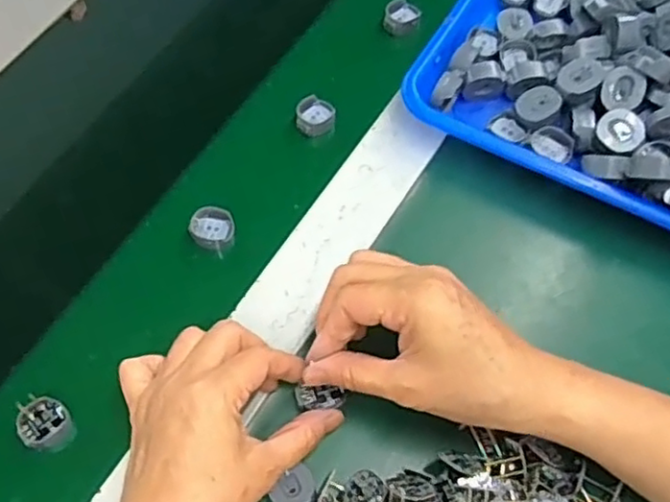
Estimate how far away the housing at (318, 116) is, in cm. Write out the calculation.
Edge pixels: (314, 95), (314, 138)
Physical size ≈ 3.2 cm
Apparent size = 138 - 95 = 43 px
Focal length ≈ 670 px
Depth = focal length * physical size / apparent size = 670 * 3.2 / 43 = 49.9 cm
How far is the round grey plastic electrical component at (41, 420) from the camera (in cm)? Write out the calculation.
Edge pixels: (14, 424), (74, 424)
Physical size ≈ 3.6 cm
Apparent size = 74 - 14 = 60 px
Depth = focal length * physical size / apparent size = 670 * 3.6 / 60 = 40.2 cm
